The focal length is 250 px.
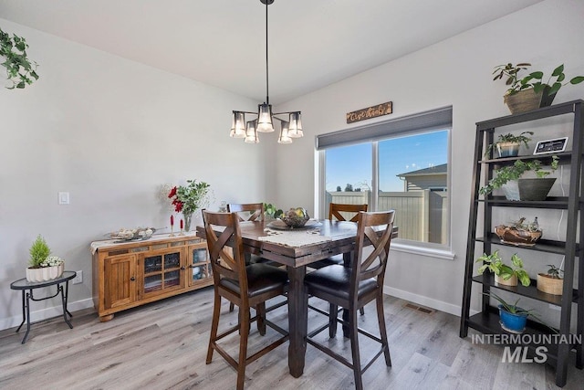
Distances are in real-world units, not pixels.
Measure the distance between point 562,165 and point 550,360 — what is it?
1.34 meters

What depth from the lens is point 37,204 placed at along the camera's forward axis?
89.4 inches

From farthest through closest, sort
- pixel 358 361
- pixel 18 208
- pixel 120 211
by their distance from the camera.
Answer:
pixel 120 211, pixel 18 208, pixel 358 361

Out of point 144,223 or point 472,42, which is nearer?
point 472,42

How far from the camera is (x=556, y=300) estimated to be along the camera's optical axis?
1.58 metres

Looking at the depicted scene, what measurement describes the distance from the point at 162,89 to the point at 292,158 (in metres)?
1.98

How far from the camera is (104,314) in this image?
2229mm

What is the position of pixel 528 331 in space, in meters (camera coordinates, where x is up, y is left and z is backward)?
(-1.01, -1.76, -1.83)

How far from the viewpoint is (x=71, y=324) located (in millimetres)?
2191

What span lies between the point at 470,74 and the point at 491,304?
6.82 ft

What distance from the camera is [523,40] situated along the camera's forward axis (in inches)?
79.4

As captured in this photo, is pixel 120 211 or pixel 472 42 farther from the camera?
pixel 120 211

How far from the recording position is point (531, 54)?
1984 mm

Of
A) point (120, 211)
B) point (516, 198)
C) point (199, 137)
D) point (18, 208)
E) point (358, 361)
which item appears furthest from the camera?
point (199, 137)

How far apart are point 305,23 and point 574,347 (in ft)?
10.4

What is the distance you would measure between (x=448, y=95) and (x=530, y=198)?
3.91 ft

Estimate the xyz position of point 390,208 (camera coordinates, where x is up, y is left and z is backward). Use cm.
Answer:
(-17, -121, -304)

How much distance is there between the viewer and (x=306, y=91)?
3631mm

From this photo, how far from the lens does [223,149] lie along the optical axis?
358cm

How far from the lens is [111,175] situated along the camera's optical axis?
264cm

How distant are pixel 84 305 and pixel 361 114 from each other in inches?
145

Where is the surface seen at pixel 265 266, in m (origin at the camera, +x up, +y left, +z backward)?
(-0.55, 0.20, -1.91)

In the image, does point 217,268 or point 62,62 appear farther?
point 62,62
